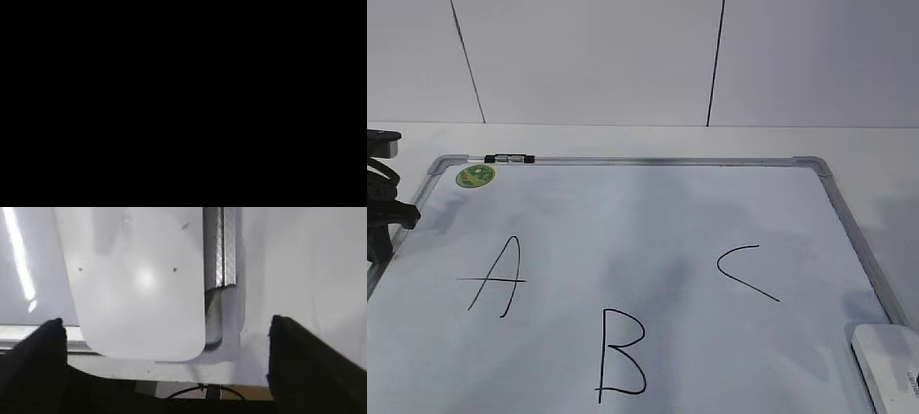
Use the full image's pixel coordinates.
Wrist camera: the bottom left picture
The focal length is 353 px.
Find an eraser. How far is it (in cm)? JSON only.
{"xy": [132, 251], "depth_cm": 15.1}
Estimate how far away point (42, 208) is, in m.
0.19
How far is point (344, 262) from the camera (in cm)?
18.5
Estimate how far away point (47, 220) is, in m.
0.19
